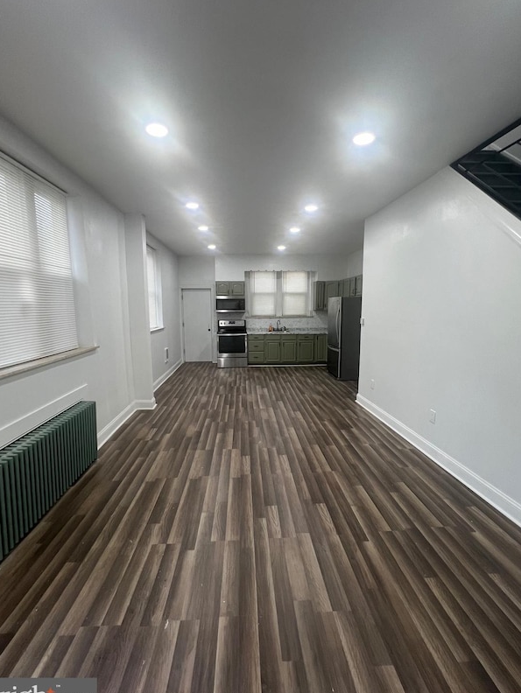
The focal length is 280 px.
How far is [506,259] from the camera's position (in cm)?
214

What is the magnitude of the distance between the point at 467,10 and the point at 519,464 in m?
2.69

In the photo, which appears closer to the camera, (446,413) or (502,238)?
(502,238)

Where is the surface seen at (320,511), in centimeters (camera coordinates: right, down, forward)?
(45, 126, 214)

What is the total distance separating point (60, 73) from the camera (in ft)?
4.99

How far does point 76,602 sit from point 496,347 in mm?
3238

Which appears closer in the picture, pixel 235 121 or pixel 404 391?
pixel 235 121

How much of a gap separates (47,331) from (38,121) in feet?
5.28

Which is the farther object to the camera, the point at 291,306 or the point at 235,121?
the point at 291,306

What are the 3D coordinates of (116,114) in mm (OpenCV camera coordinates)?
(-978, -1573, 1846)

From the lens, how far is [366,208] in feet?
12.5

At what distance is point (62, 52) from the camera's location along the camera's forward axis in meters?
1.40

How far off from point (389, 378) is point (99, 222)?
4.08 meters

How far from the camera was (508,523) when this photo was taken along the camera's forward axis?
2.07 m

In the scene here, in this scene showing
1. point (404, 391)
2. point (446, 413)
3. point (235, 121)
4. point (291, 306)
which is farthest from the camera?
point (291, 306)

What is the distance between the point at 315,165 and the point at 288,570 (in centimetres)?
319

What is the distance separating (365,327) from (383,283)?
0.81m

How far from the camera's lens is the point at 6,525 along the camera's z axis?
1696 millimetres

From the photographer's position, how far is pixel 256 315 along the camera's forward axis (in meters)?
7.56

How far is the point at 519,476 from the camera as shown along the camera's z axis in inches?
81.8

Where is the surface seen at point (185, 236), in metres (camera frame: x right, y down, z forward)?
(-1.45, -2.11, 5.29)

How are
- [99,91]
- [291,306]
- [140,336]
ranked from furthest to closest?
1. [291,306]
2. [140,336]
3. [99,91]

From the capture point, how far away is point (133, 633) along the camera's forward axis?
51.5 inches
